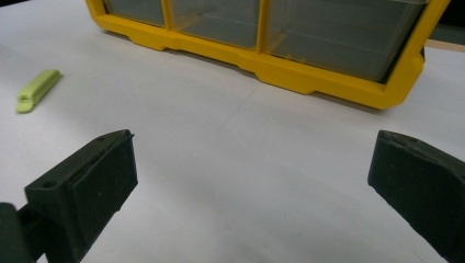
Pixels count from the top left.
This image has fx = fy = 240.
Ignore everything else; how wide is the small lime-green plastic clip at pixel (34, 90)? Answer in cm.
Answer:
Approximately 1.7 centimeters.
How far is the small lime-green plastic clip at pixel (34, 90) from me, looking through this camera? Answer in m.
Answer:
Roughly 0.221 meters from the viewpoint.
